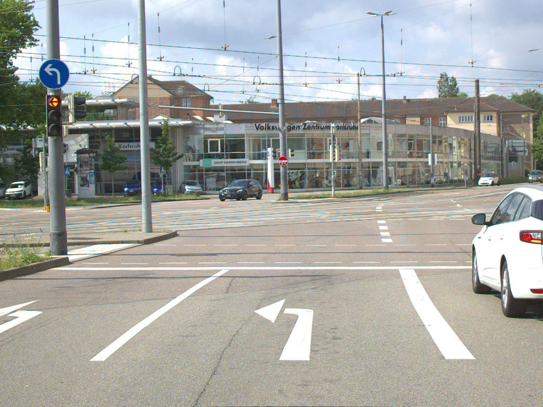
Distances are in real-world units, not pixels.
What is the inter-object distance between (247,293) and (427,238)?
14.5m

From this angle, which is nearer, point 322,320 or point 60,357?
point 60,357

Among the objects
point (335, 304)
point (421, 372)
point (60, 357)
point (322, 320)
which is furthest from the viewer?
point (335, 304)

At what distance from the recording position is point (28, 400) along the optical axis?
793 cm

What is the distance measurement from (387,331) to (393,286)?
5.05 meters

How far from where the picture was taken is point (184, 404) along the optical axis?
7.82m

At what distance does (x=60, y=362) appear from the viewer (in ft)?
31.8

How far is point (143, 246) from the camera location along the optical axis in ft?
84.3

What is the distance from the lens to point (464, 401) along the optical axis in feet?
25.9

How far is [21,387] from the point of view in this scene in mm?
8474

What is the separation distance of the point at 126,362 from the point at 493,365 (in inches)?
118

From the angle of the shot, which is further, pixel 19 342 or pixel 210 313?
pixel 210 313

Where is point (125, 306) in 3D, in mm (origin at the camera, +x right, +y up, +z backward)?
(-1731, -1213, -13862)

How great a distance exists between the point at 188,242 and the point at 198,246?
1592mm

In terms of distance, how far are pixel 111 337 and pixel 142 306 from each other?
9.14 feet

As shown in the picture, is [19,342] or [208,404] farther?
[19,342]

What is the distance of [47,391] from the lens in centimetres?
834

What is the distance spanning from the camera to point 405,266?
65.8 ft

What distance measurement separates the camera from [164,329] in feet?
38.1

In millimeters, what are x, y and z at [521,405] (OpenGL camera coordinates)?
(1692, -1359, -7867)

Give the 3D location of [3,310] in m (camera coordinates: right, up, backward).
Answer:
(-3.05, -1.21, -13.29)

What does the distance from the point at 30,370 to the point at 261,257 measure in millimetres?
13253

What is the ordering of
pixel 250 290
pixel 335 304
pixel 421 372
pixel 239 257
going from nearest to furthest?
pixel 421 372 → pixel 335 304 → pixel 250 290 → pixel 239 257
